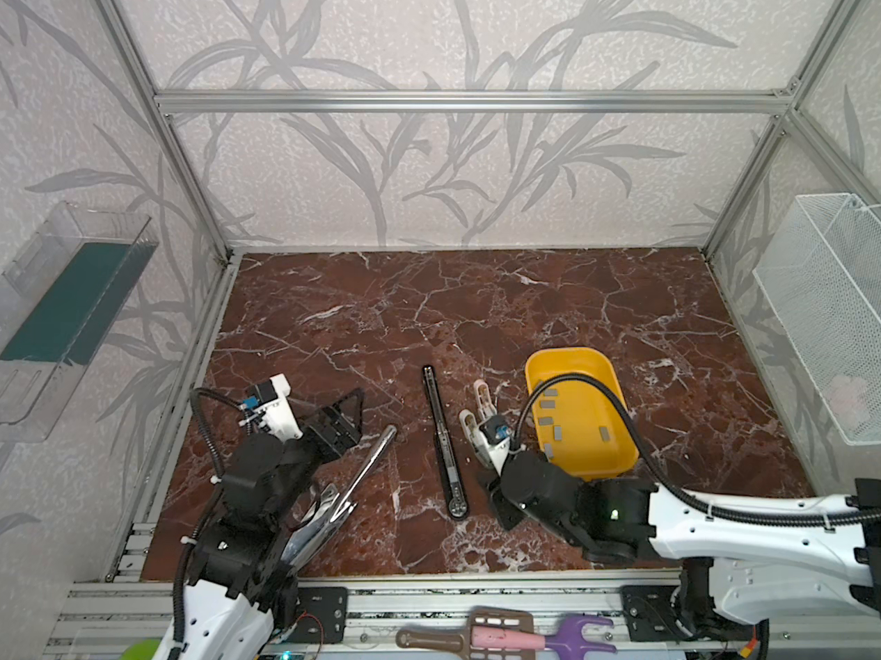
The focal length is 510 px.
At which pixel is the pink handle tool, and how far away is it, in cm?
(481, 636), 70.9 cm
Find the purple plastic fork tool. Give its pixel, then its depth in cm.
(568, 637), 72.2 cm
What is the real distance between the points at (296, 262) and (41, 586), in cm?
73.2
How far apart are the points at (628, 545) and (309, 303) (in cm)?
81.4
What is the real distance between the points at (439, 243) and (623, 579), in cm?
80.1
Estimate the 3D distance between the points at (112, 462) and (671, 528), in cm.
87.9
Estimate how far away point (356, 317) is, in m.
1.111
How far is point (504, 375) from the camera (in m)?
1.023
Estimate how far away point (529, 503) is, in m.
0.570
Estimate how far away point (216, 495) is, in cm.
58.6
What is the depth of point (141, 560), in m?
0.818
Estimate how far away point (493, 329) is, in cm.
109.6
